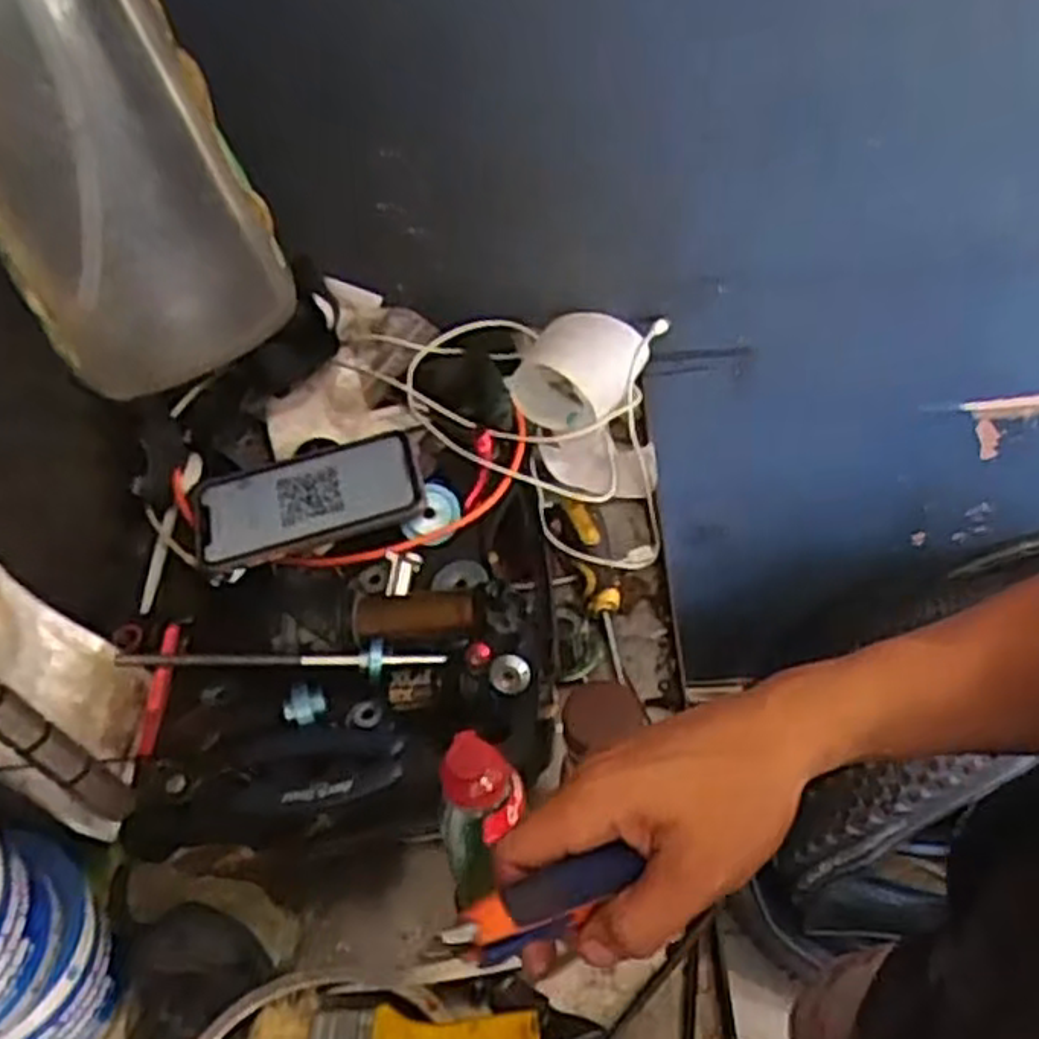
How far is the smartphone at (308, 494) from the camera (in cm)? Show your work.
Edges: (199, 532), (419, 471)
Real size across the line of sight ≈ 15.2 cm
Apparent size = √((419 − 199)² + (532 − 471)²) = 228 px
Focal length ≈ 980 px
Distance from the camera = focal length × real size ÷ apparent size = 980 × 15.2 ÷ 228 = 65.3 cm
